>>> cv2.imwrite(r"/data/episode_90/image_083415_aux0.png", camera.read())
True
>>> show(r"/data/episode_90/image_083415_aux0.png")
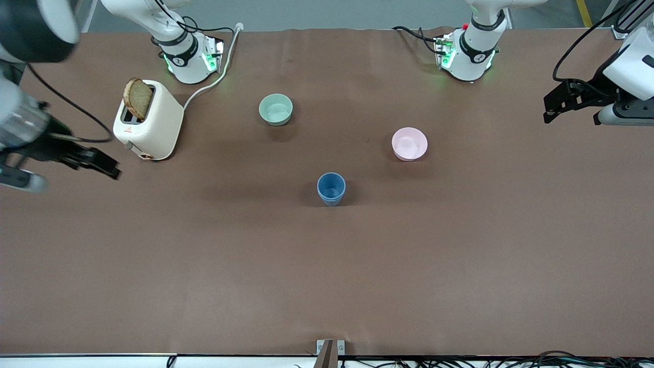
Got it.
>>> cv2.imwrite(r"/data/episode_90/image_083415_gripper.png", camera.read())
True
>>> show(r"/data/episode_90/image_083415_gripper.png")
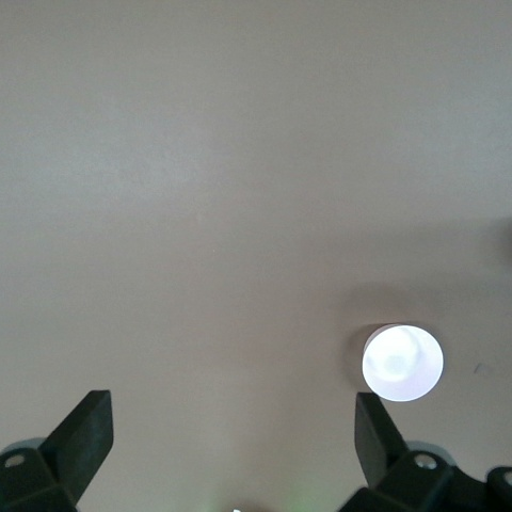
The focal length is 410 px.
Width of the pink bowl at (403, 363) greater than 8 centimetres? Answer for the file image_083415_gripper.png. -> yes
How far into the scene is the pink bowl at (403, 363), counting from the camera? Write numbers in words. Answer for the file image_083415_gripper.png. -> sixty-four centimetres
